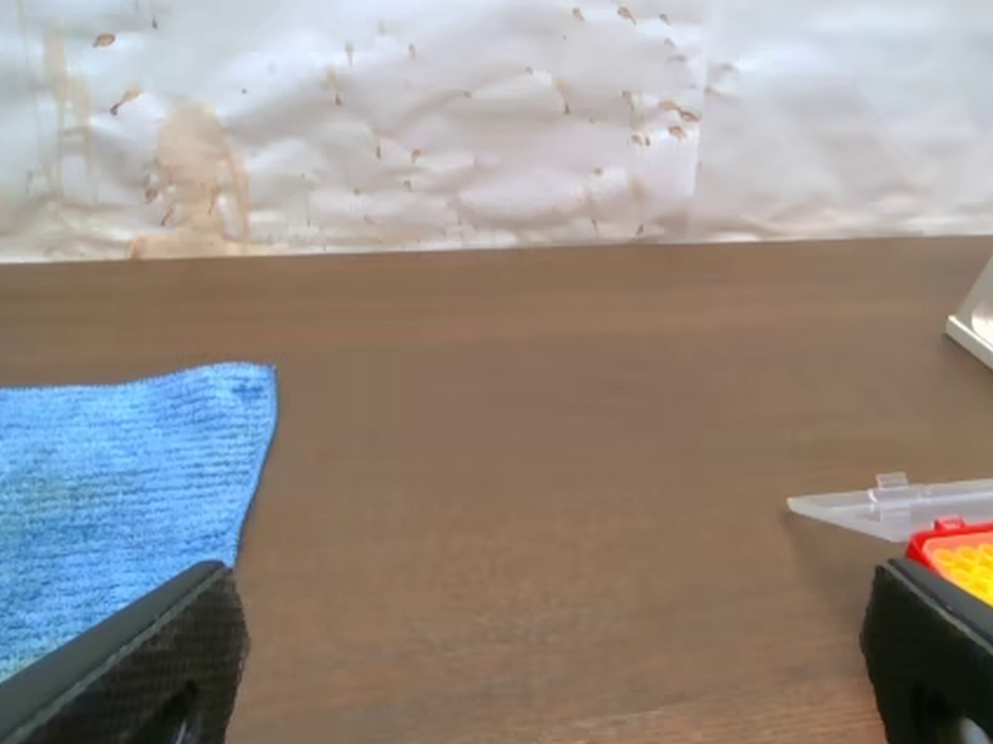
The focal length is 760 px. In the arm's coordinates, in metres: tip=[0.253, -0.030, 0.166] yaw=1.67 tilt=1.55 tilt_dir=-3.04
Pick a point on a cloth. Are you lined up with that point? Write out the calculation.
Cloth: at (12, 503)
Going straight down, the gripper lands: below the image
Gap right in the image ≈ -0.238 m
Gap up in the image ≈ 0.180 m
Image right, in the arm's axes = (cos(yaw), sin(yaw)) = (cos(1.67), sin(1.67)) = (-0.099, 0.995)
Image up, in the arm's axes = (-sin(yaw), cos(yaw)) = (-0.995, -0.099)
Move = gap right * image right + gap up * image up = -0.238 * (-0.099, 0.995) + 0.180 * (-0.995, -0.099) = (-0.156, -0.255) m
Goal = tip + move = (0.253, -0.030) + (-0.156, -0.255) = (0.097, -0.285) m
Distance to move = sqrt((-0.156)^2 + (-0.255)^2) = 0.299 m
Lined up (within 0.02 m)? 0.299 >= 0.02, so no
